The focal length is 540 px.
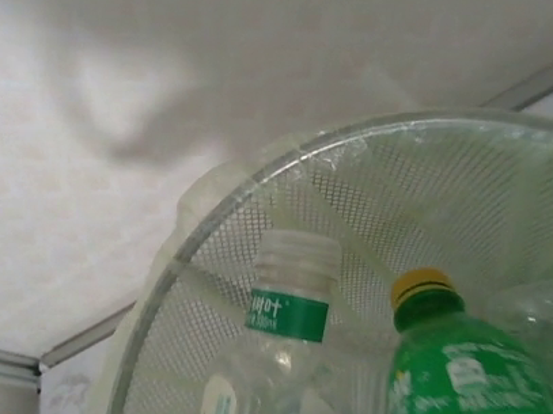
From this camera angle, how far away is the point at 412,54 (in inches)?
18.76

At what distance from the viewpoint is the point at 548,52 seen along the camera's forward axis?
0.508m

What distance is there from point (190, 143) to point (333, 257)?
28.7cm

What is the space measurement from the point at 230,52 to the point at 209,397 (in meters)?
0.284

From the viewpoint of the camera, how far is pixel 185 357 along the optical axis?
273 mm

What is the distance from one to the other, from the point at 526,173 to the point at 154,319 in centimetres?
17.8

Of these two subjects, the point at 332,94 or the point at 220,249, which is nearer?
the point at 220,249

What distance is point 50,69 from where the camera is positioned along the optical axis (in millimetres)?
409

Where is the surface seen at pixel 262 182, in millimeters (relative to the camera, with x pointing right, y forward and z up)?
(-7, 251, 11)

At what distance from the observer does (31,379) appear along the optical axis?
32.97 inches

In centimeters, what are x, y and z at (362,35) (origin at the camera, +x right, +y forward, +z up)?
(6.8, 44.8, 13.8)

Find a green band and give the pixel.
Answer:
[288,315]

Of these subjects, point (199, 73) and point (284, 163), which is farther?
point (199, 73)

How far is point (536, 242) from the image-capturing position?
0.784 ft

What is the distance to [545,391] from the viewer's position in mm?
181

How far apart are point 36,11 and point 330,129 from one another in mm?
254

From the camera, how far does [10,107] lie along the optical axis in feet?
1.406
